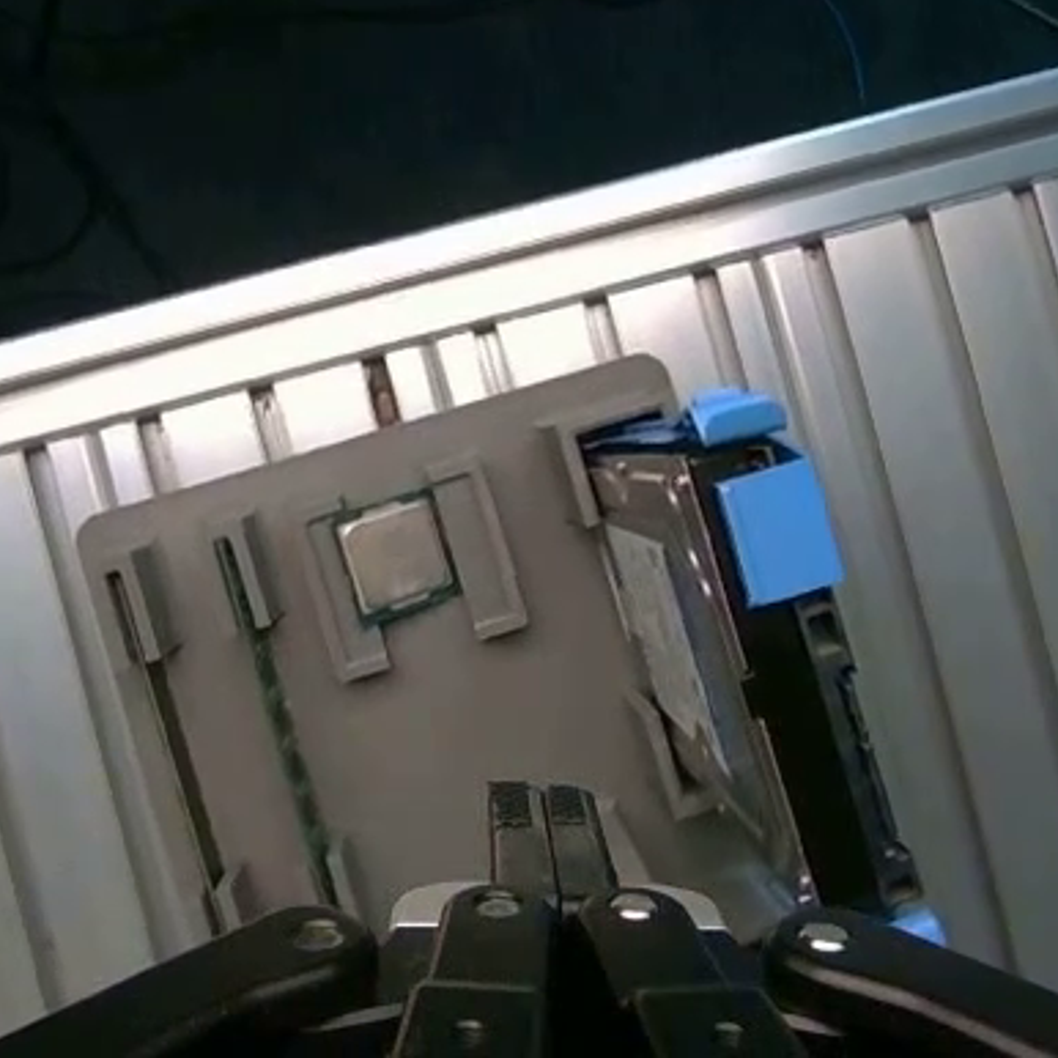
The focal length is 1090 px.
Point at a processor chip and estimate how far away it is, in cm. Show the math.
Pixel: (393, 544)
Opposite edges: (378, 504), (413, 610)
Apparent span = √((413 − 378)² + (610 − 504)²) = 112 px
Physical span ≈ 3.7 cm
Distance from the camera = focal length × physical span / apparent span = 1090 × 3.7 / 112 = 36.0 cm
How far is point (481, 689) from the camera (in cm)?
36.3
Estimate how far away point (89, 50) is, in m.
1.193
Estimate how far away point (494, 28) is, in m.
1.209
